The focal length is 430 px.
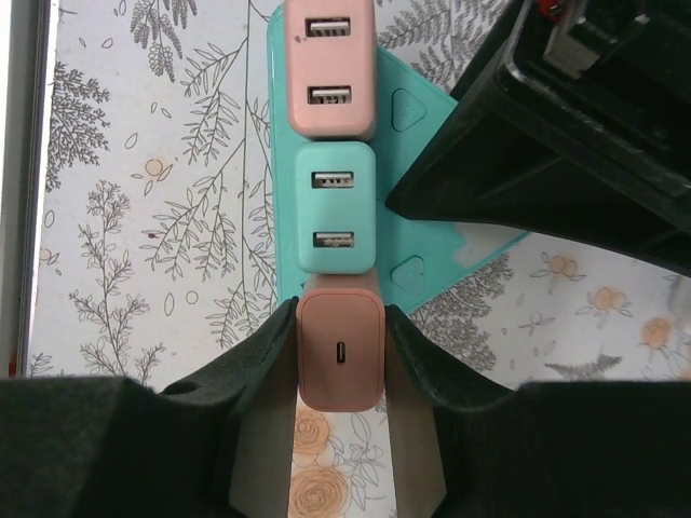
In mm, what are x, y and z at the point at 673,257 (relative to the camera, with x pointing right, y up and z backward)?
(88, 0, -114)

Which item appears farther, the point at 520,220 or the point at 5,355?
the point at 5,355

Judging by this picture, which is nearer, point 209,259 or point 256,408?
point 256,408

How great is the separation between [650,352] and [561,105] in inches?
9.02

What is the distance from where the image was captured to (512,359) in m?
0.24

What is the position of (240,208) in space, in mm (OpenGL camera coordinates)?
(-51, 23, -200)

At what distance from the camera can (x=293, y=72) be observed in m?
0.12

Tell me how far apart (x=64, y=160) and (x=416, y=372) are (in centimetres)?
18.2

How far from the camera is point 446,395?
7.0cm

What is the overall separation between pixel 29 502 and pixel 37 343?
0.693 feet

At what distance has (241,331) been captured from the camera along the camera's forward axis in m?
0.21

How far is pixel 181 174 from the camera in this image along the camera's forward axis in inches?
7.60

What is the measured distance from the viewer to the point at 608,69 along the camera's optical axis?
0.09 m

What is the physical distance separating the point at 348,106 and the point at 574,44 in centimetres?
5.7

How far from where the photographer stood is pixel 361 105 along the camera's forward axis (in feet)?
0.39

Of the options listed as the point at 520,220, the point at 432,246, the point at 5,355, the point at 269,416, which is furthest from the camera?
the point at 5,355

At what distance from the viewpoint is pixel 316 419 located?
22.8 cm

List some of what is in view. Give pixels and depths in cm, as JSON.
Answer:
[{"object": "socket strip", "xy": [432, 108], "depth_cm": 16.3}]
